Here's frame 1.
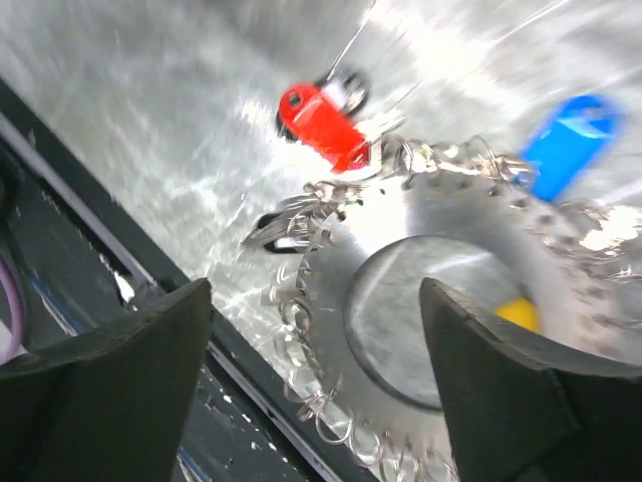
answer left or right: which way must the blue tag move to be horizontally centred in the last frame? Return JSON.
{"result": "left"}

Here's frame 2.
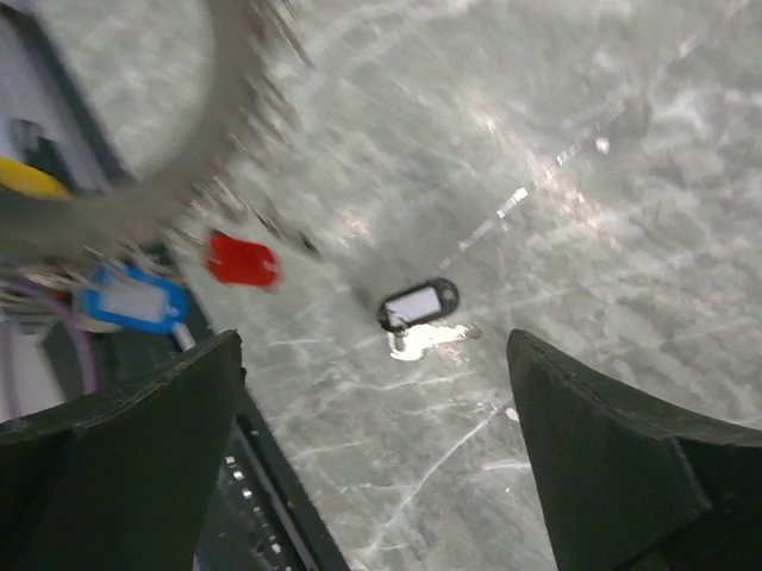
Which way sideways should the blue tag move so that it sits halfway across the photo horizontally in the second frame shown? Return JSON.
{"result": "right"}

